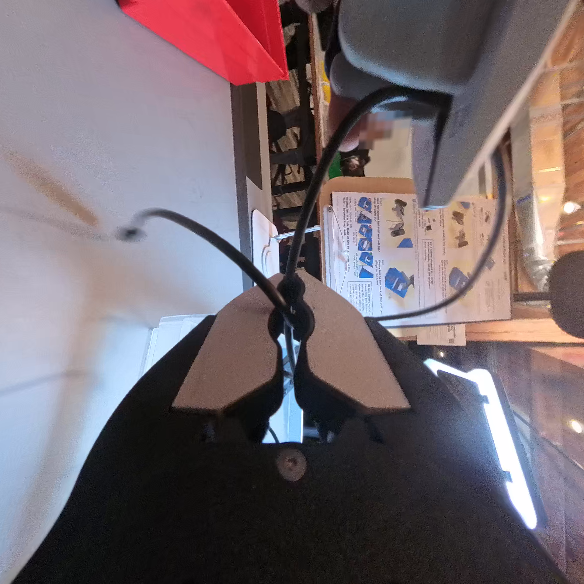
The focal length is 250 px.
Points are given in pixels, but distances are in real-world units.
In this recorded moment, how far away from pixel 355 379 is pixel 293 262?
63 mm

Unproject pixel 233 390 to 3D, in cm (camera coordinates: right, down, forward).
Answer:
(-1.6, 2.7, 6.8)

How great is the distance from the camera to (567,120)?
8.994 feet

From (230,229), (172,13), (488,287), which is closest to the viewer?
(172,13)

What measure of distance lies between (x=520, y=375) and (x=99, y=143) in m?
5.32

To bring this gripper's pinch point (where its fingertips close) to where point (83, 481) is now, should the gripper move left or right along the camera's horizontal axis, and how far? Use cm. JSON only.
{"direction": "left", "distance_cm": 4.2}

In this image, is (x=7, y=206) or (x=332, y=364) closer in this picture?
(x=332, y=364)

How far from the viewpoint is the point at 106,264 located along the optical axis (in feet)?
0.70

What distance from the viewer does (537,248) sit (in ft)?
8.20

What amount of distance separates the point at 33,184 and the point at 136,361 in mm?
159

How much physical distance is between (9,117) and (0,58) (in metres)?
0.04

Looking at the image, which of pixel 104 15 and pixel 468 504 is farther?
pixel 104 15

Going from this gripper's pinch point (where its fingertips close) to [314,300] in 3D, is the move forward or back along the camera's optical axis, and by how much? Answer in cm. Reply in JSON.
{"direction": "back", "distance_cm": 4.0}

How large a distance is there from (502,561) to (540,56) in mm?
109

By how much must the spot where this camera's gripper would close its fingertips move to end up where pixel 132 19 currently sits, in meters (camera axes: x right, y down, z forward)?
(-0.164, -0.273, 0.109)

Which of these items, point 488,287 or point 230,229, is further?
point 488,287

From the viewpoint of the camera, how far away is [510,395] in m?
4.02

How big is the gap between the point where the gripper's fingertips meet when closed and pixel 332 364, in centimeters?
7.6

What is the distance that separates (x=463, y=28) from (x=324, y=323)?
9.4 cm

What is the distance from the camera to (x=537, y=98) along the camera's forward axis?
2451 millimetres

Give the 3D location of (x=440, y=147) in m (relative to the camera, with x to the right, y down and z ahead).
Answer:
(0.051, -0.049, 0.083)

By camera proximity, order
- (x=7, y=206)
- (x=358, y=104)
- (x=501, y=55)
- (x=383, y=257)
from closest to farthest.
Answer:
(x=501, y=55) < (x=358, y=104) < (x=7, y=206) < (x=383, y=257)

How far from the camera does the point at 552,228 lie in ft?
8.12

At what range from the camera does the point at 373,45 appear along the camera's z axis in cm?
7.1

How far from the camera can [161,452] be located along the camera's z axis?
2.16 inches

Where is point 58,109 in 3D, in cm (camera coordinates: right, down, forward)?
(-17.6, -13.8, 18.5)

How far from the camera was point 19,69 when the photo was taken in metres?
0.16
